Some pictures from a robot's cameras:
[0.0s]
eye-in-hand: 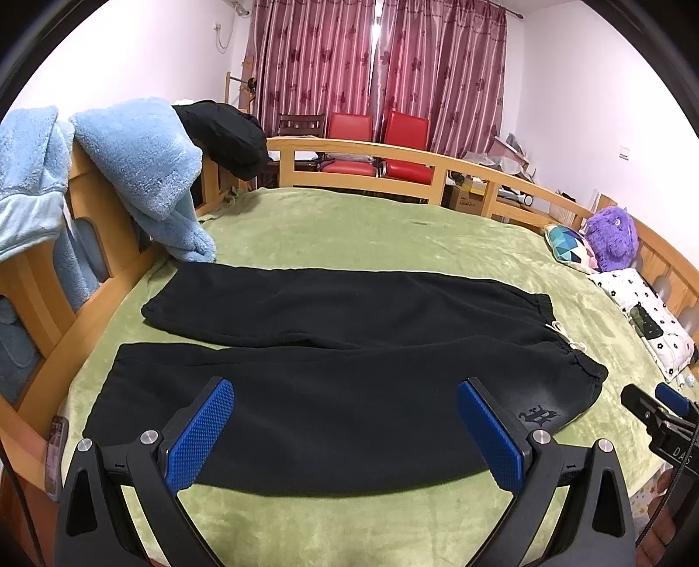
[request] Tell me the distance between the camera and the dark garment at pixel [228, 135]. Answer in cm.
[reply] About 62.3 centimetres.
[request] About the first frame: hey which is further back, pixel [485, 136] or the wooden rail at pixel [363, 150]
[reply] Pixel [485, 136], I'd say.
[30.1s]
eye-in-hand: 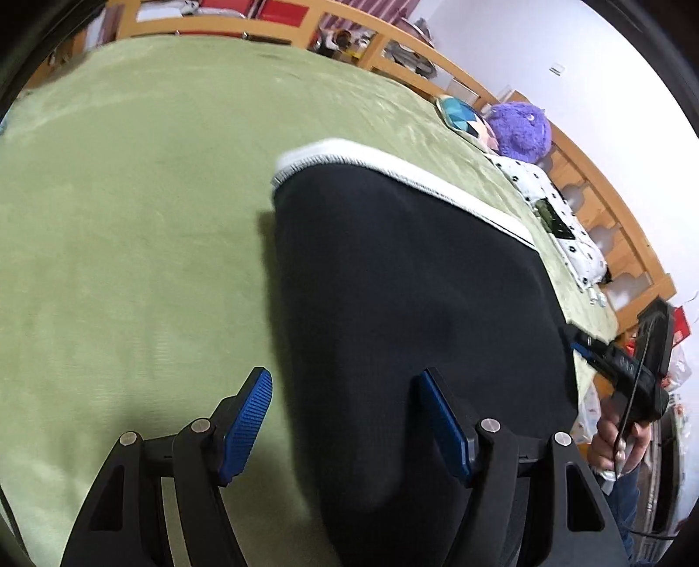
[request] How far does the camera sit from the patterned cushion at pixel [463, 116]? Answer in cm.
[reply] It's 80.6 centimetres away.
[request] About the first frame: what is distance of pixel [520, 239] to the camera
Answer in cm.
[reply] 99.7 centimetres from the camera.
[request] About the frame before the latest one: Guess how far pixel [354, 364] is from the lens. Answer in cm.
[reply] Estimated at 39.3 centimetres.
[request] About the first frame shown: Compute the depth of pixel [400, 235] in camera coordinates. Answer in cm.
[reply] The depth is 83.8 centimetres.
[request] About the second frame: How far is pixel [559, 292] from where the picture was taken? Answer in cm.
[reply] 46.7 centimetres, roughly.
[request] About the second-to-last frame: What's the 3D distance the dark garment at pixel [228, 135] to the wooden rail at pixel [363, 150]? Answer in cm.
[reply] The distance is about 56.5 centimetres.
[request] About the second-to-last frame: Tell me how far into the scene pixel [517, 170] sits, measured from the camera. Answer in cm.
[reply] Looks like 166.6 centimetres.
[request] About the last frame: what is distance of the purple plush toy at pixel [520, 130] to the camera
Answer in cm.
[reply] It's about 86.8 centimetres away.
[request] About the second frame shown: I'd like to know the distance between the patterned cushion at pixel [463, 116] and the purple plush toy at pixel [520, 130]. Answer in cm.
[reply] Around 36.8 centimetres, point to point.
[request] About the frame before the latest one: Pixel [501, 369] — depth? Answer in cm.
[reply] 39.0 centimetres or so.
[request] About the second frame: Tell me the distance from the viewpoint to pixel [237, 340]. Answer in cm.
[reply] Somewhere near 14.5 centimetres.
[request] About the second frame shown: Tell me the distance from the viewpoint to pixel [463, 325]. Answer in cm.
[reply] 15.6 centimetres, roughly.
